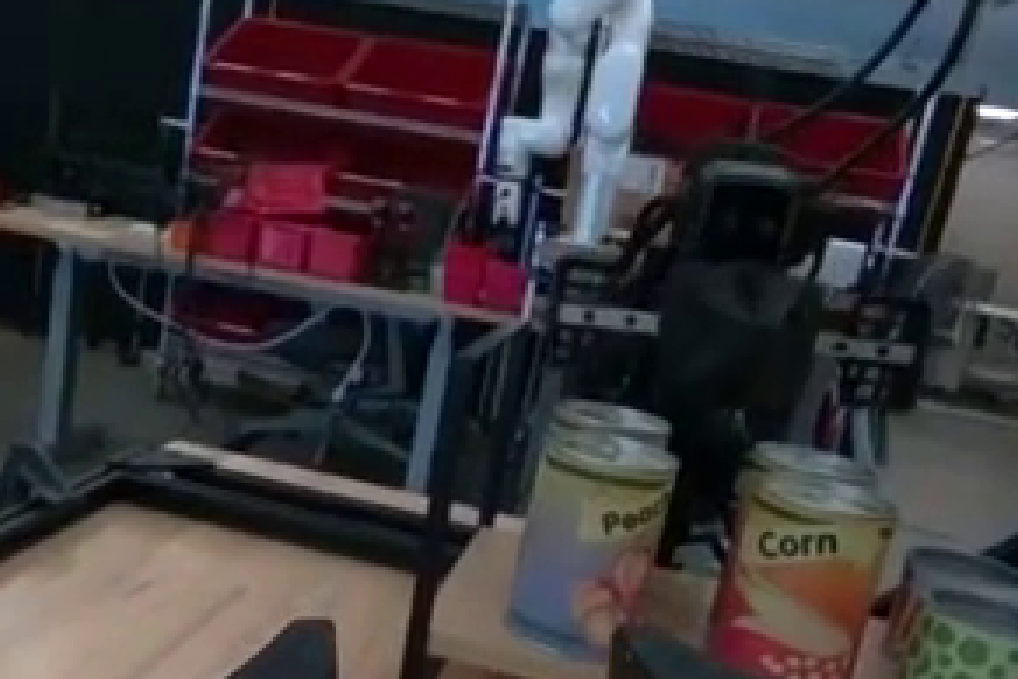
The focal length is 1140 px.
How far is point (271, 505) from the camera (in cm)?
82.5
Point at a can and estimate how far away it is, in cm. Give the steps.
Position in the image: (816, 526)
Opposite edges: (730, 566), (865, 604)
Apparent size = √((865 - 730)² + (604 - 566)²) = 140 px
True size ≈ 6.3 cm
Depth = focal length · true size / apparent size = 1140 · 6.3 / 140 = 51.3 cm
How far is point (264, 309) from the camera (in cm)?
392.4
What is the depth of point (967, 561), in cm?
64.9
